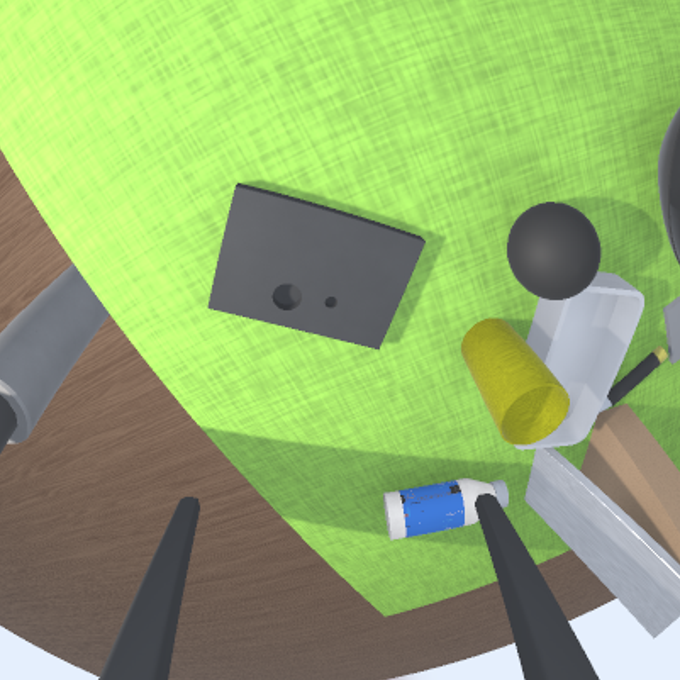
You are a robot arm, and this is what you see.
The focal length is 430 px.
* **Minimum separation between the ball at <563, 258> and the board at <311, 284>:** 0.06 m
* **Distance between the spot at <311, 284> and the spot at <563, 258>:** 0.16 m
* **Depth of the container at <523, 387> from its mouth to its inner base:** 0.09 m
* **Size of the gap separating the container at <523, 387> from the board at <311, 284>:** 0.07 m
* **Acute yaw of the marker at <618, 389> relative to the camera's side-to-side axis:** 45 degrees
